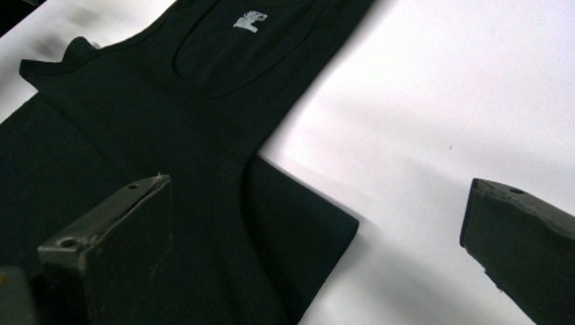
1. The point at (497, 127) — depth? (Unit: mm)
That's 159 millimeters.
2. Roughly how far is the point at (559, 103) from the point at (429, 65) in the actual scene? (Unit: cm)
Around 7.0 centimeters.
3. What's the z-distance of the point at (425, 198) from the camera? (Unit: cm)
It's 15.3 centimeters away.
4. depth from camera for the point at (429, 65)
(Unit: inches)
7.5 inches.
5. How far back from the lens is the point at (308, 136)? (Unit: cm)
The point at (308, 136) sits about 19.3 centimeters away.
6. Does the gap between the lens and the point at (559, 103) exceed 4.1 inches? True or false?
True
